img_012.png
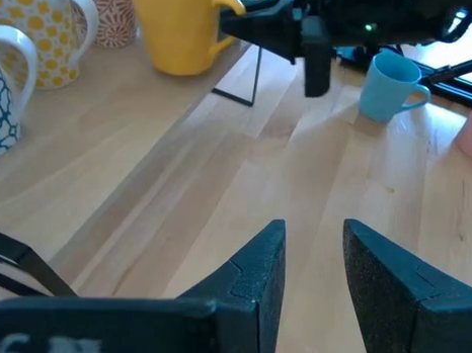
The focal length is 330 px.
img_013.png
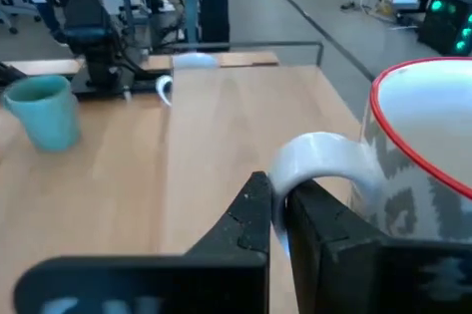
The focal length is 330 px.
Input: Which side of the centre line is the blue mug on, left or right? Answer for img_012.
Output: right
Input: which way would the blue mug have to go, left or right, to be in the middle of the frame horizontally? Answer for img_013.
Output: right
